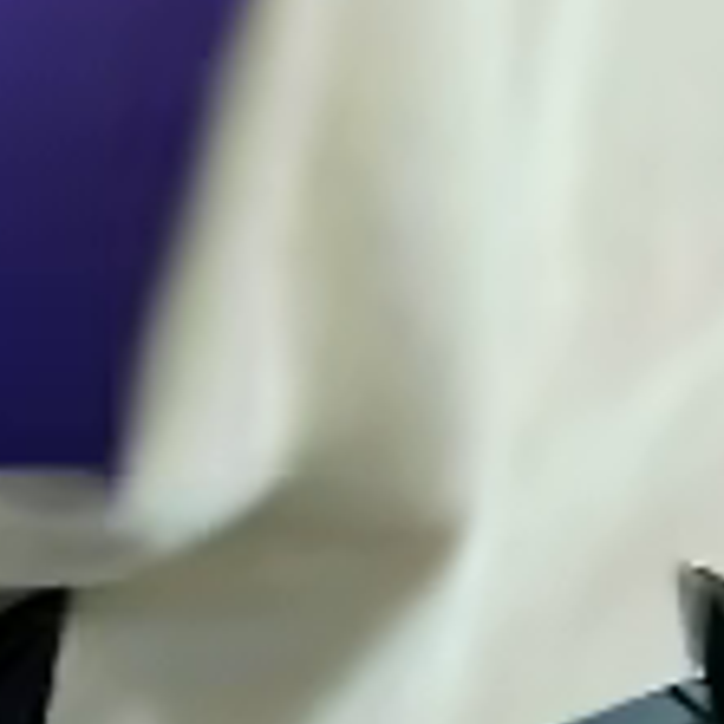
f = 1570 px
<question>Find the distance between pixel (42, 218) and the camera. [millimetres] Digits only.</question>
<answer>148</answer>
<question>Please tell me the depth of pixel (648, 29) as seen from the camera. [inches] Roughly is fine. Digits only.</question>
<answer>7</answer>
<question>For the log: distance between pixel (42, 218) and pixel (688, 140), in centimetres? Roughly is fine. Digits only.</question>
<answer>9</answer>
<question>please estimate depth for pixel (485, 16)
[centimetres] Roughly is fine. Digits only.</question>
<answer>16</answer>
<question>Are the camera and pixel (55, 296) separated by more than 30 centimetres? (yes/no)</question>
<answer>no</answer>
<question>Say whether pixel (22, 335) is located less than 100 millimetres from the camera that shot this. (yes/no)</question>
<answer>no</answer>
